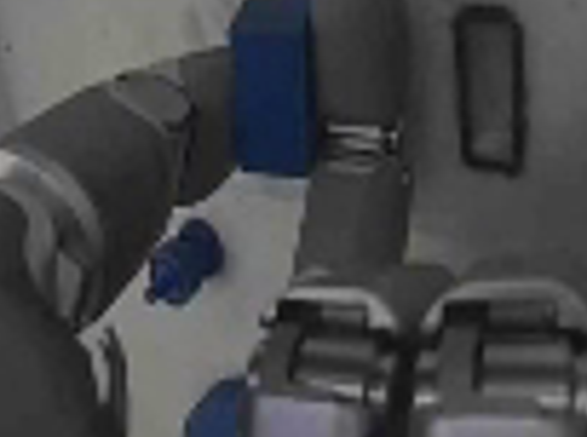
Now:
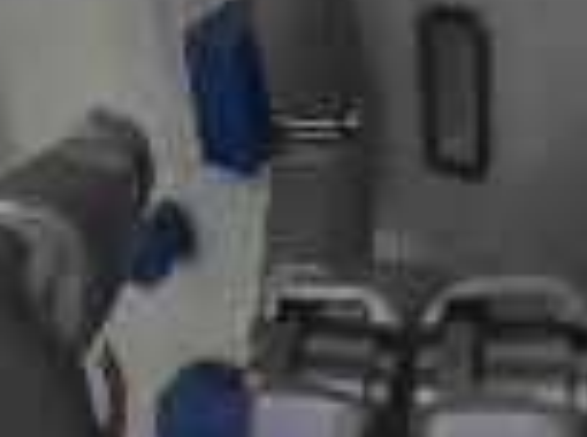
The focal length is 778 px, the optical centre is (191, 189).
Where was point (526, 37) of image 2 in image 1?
[560, 31]
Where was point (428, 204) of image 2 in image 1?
[465, 201]
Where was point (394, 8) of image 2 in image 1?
[429, 10]
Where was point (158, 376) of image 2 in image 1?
[185, 397]
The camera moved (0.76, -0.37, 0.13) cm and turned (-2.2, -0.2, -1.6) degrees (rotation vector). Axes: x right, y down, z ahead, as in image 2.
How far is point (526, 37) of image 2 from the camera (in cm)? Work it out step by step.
Match in image 1: (560, 31)
Lens distortion: too large to triangulate
Estimated depth ≈ 10.6 cm
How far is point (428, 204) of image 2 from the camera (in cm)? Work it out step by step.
Match in image 1: (465, 201)
Lens distortion: too large to triangulate
Estimated depth ≈ 13.1 cm
